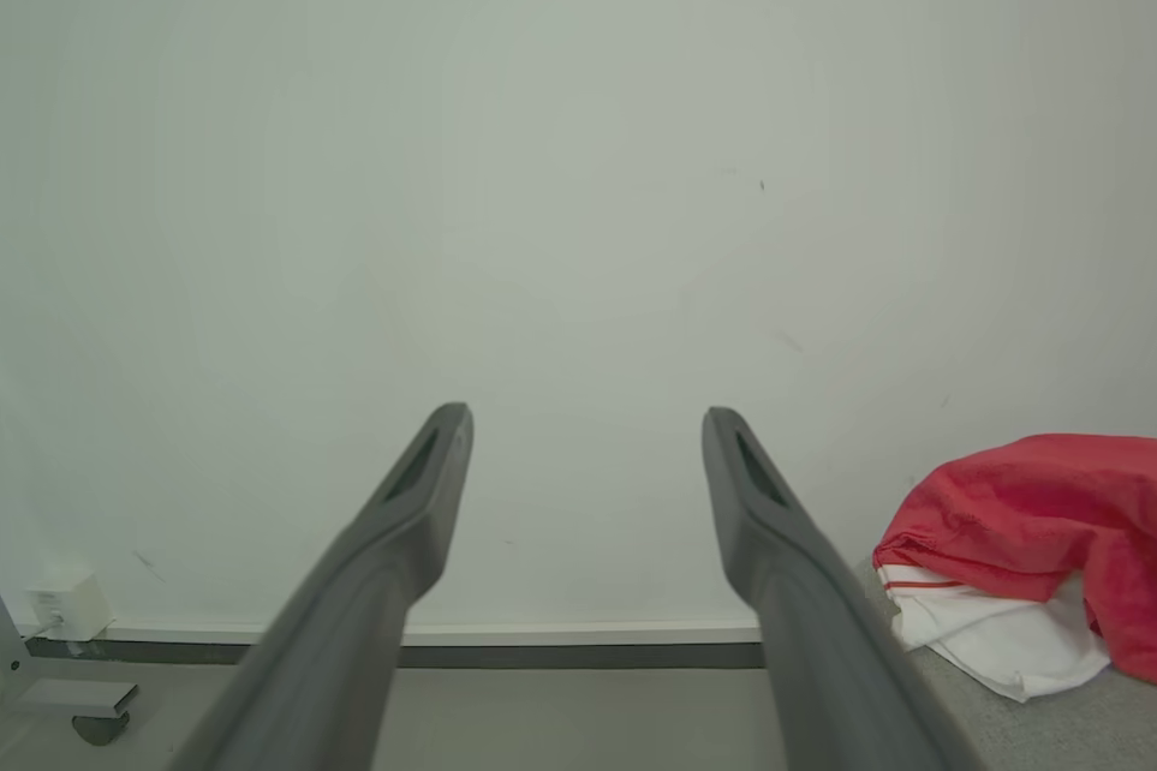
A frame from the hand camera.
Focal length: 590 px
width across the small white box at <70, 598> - 0.095 metres
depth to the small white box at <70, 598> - 0.812 metres
